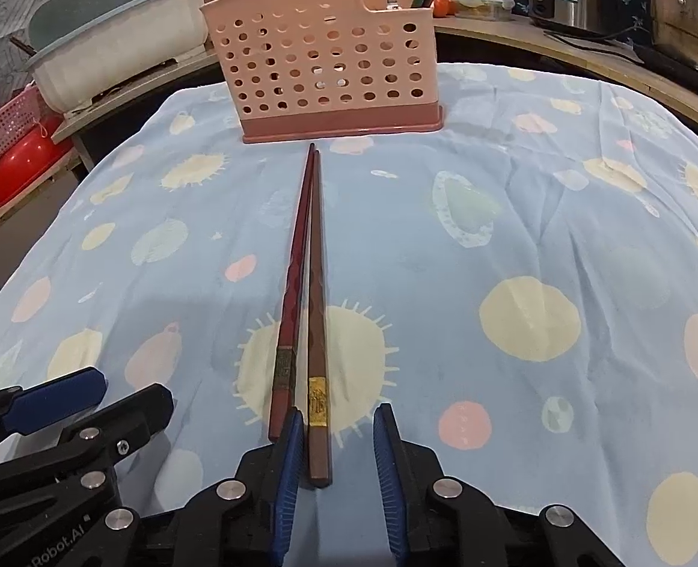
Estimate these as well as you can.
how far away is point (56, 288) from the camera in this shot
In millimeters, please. 222 millimeters
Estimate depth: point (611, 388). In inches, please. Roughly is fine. 5 inches
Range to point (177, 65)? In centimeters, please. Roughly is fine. 60 centimeters
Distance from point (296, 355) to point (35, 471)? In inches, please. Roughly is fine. 4 inches
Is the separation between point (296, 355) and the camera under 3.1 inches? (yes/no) No
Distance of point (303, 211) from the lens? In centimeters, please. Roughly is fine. 22 centimeters
